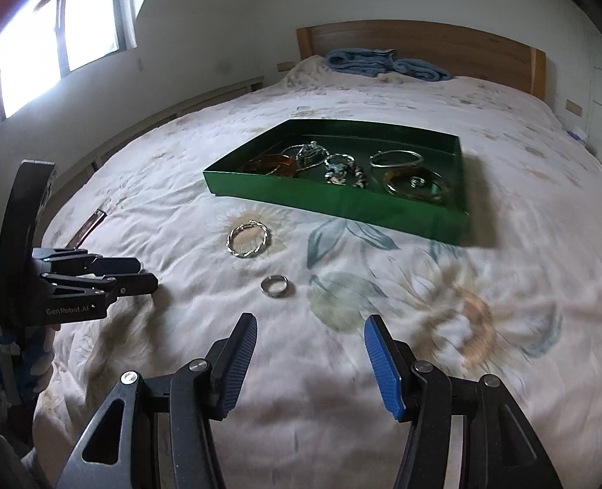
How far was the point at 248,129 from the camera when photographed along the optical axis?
54.2cm

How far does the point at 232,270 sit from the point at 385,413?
15.5cm

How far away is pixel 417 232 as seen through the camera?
0.632ft

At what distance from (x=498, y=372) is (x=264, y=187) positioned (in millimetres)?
261

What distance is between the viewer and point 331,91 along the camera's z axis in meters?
0.936

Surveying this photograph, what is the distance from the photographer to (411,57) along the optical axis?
1.152m

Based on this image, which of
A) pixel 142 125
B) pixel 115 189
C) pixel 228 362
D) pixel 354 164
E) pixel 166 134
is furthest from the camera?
pixel 142 125

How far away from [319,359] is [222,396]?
8.2 centimetres

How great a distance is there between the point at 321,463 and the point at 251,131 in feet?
1.924

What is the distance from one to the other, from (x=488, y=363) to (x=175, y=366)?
0.667 ft

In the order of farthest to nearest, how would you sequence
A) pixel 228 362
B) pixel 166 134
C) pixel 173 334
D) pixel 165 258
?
pixel 166 134
pixel 165 258
pixel 173 334
pixel 228 362

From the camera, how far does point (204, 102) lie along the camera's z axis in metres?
1.491

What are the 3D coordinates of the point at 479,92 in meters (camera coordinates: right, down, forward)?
(0.891, -0.791, 0.806)

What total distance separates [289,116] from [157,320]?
0.583 metres

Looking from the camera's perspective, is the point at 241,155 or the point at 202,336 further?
the point at 241,155

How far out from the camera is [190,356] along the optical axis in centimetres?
14.3

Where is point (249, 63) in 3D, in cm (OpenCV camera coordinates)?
(-46.8, -160.7, 169.5)

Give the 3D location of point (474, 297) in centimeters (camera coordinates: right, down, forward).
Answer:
(12.1, 3.6, 13.7)

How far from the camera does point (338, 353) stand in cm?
13.1

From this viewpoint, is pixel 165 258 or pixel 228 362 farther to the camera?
pixel 165 258

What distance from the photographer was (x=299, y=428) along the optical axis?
4.02 inches

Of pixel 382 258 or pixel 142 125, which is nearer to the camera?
pixel 382 258

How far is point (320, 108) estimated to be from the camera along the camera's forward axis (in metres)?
0.606
